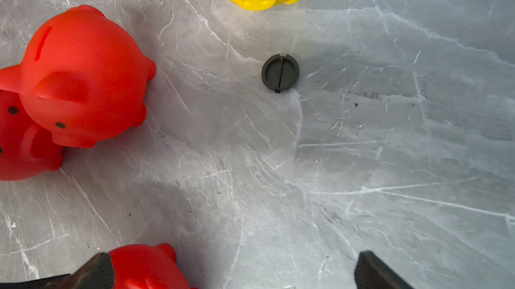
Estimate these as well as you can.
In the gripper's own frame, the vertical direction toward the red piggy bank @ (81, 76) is up.
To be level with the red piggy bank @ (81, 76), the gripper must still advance 132 millimeters.
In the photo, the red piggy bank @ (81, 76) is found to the left of the gripper.
